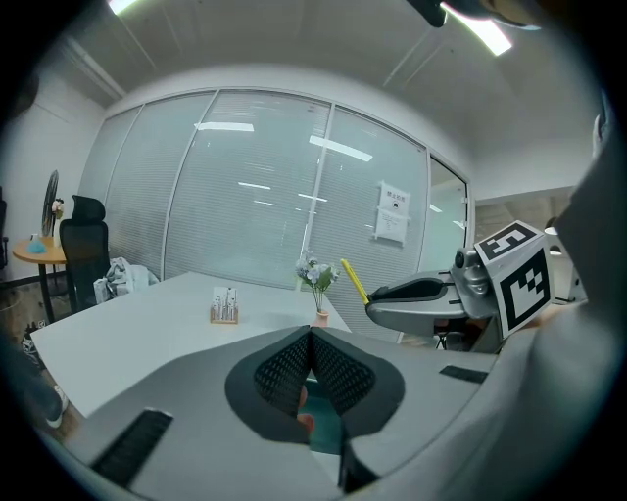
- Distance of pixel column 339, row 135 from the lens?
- 42.0 in
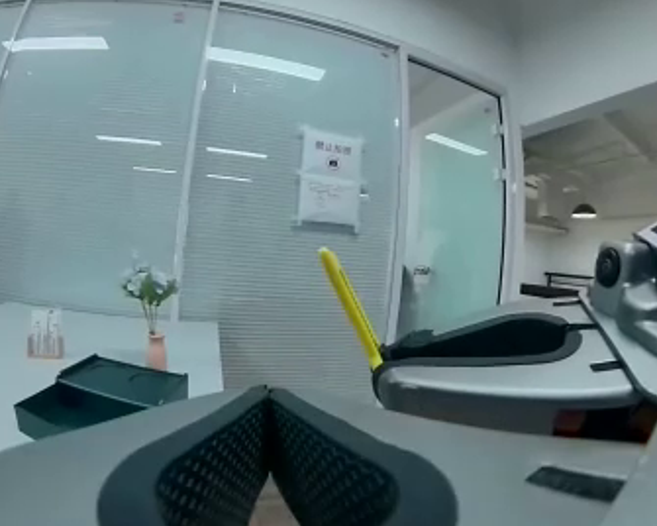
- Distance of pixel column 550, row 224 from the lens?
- 89.6 in
